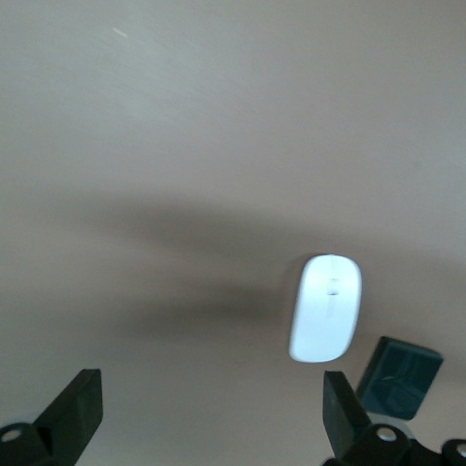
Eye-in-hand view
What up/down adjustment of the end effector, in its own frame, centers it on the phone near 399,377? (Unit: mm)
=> 108 down
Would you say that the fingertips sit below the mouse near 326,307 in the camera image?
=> yes
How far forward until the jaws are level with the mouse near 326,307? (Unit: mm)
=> 186
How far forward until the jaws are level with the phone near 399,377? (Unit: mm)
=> 227
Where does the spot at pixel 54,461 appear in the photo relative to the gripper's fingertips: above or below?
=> below
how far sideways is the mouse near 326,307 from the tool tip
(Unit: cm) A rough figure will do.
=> 9 to the right
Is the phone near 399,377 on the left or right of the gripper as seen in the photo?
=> right
